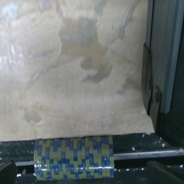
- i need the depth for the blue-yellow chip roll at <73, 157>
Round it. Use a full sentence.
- The depth of the blue-yellow chip roll at <73, 157> is 19 centimetres.
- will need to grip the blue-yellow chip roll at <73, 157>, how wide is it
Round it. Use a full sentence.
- The physical width of the blue-yellow chip roll at <73, 157> comes out to 3 centimetres.
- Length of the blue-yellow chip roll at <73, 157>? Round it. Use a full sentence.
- The estimated length of the blue-yellow chip roll at <73, 157> is 7 centimetres.
